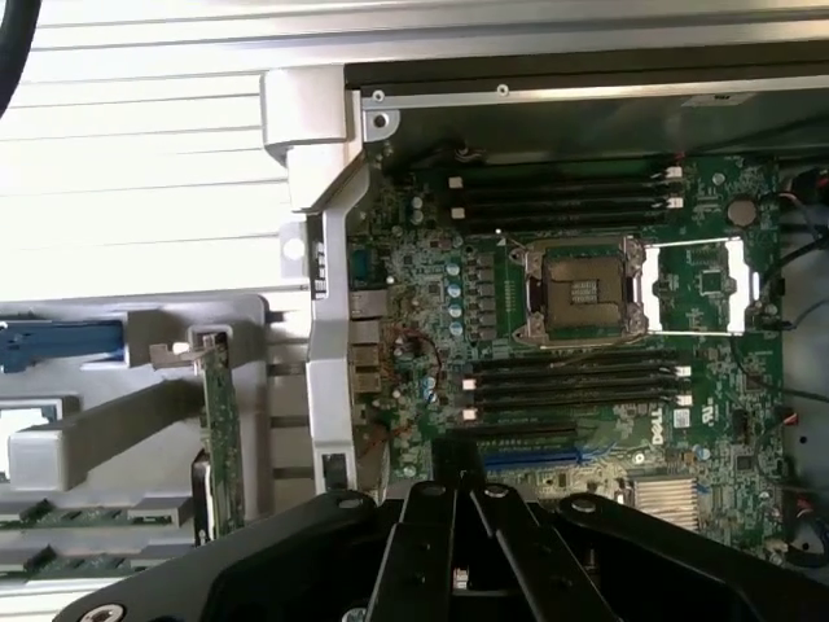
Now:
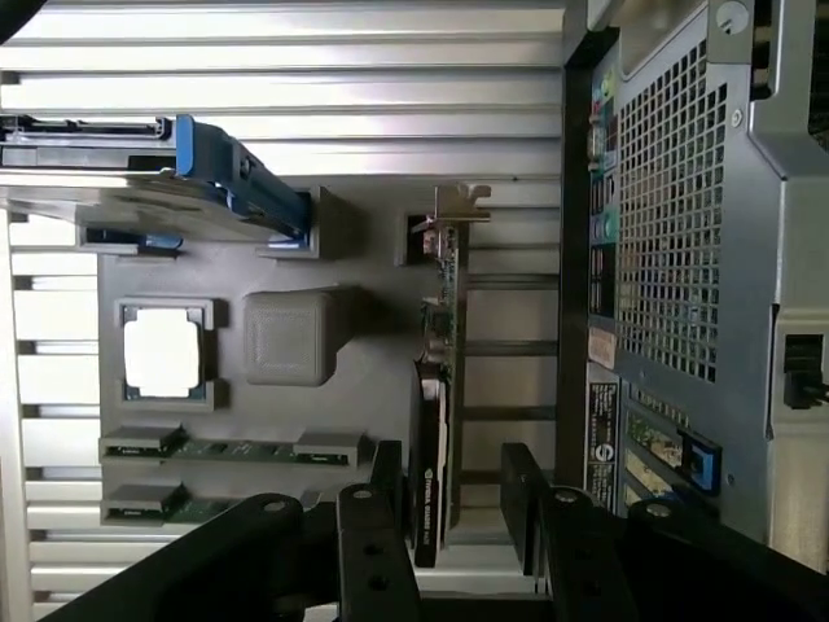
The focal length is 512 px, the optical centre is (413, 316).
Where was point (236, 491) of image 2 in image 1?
[94, 549]
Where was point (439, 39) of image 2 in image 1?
[232, 183]
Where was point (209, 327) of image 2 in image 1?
[59, 420]
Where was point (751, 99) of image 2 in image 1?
[313, 298]
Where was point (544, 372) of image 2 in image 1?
hidden
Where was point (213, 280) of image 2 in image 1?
[63, 381]
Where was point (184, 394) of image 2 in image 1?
hidden
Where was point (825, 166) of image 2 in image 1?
[337, 349]
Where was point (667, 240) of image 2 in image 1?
hidden
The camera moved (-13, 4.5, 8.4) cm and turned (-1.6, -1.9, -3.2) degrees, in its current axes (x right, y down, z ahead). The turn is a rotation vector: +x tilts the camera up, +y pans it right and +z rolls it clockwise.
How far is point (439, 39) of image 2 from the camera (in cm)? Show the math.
In image 1: (232, 183)
Lens distortion: small
Without the rotation = (232, 183) rotated by (1.6, 1.9, 3.2) degrees = (258, 160)
Disparity in x = 258 - 439 = -181 px
Pixels from centre = 258 - 413 = -155 px
Depth = (focal length * move right - pixels from centre * move ahead) / disparity = (512 * (-13) - (-155) * 8.4) / (-181) = (-6656 - (-1302)) / (-181) = -5354 / (-181) = 29.6 cm
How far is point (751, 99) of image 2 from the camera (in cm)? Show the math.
In image 1: (313, 298)
Lens distortion: small
Without the rotation = (313, 298) rotated by (1.6, 1.9, 3.2) degrees = (332, 279)
Disparity in x = 332 - 751 = -419 px
Pixels from centre = 332 - 413 = -81 px
Depth = (focal length * move right - pixels from centre * move ahead) / disparity = (512 * (-13) - (-81) * 8.4) / (-419) = (-6656 - (-680.4)) / (-419) = -5975.6 / (-419) = 14.3 cm
